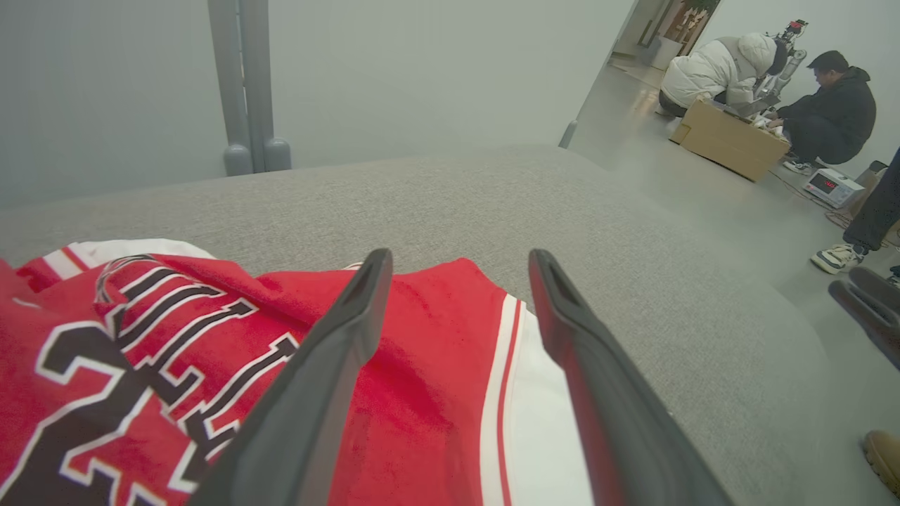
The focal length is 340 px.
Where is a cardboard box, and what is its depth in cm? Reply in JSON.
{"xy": [714, 134], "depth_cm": 202.6}
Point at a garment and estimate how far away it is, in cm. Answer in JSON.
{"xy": [723, 67], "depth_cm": 200.2}
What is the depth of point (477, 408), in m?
0.186
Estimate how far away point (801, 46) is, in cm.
249.7
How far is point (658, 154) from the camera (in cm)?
197.3
